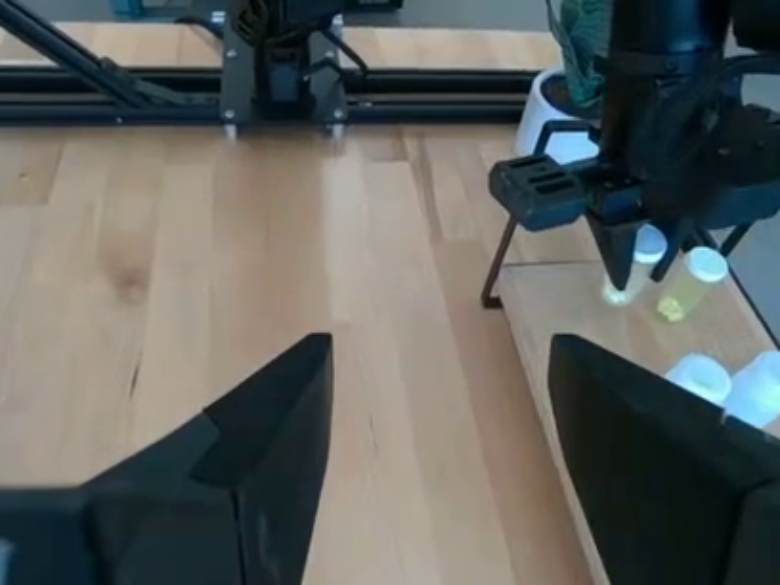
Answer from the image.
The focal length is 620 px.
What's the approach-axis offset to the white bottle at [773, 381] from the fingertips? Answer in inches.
8.8 inches
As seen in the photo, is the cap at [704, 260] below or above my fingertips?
Above
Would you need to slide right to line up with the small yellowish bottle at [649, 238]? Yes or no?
Yes
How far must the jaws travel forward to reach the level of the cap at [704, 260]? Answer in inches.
12.0 inches
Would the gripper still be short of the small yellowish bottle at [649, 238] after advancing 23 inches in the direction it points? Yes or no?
No
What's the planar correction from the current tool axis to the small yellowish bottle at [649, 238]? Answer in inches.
6.1 inches to the right, 2.6 inches down
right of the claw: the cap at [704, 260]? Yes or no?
Yes
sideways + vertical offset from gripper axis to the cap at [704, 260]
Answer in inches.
8.2 inches to the right, 3.7 inches down
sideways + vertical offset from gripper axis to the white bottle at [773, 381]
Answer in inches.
8.7 inches to the right, 5.6 inches down
